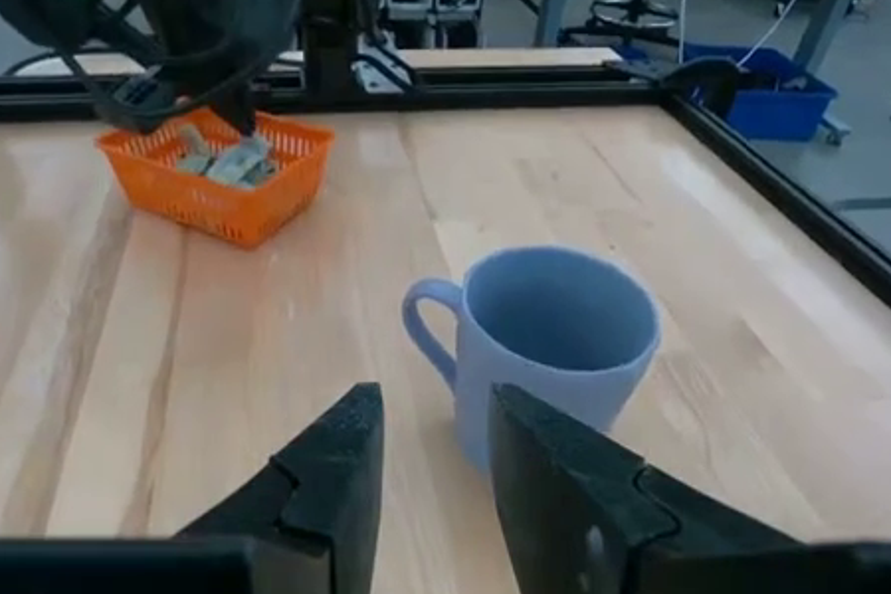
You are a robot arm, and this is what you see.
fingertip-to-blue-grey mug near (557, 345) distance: 233 mm
